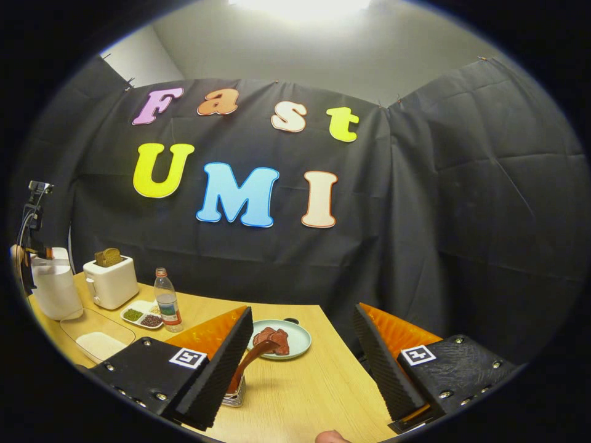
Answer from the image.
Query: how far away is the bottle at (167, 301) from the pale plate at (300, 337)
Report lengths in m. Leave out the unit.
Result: 0.38
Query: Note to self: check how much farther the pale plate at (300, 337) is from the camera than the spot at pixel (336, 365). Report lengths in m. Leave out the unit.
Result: 0.12
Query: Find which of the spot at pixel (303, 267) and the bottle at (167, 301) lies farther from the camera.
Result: spot at pixel (303, 267)
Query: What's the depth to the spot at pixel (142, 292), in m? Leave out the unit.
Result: 0.57
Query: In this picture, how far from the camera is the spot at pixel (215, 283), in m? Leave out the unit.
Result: 0.78
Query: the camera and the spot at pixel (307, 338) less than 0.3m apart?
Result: no
